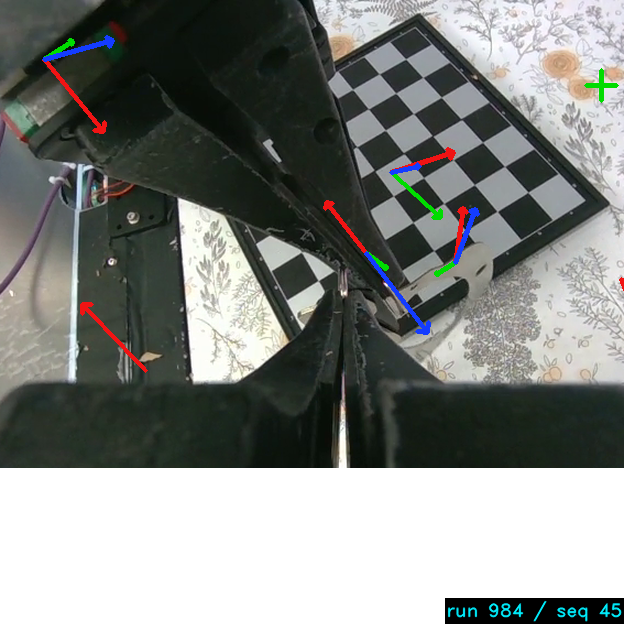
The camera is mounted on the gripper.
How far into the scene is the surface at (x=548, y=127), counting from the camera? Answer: Approximately 48.3 centimetres.
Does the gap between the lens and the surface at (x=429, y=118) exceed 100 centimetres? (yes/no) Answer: No.
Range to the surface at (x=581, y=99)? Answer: Approximately 48.7 centimetres.
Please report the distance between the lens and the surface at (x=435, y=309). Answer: Approximately 41.7 centimetres.
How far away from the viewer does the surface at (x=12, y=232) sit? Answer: Approximately 60.2 centimetres.
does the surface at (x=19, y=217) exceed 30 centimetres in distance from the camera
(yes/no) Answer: Yes.
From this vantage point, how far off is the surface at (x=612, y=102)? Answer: Approximately 47.6 centimetres.
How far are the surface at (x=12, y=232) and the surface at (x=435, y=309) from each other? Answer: Approximately 51.3 centimetres.
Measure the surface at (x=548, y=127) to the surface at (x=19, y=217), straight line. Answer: Approximately 62.9 centimetres.
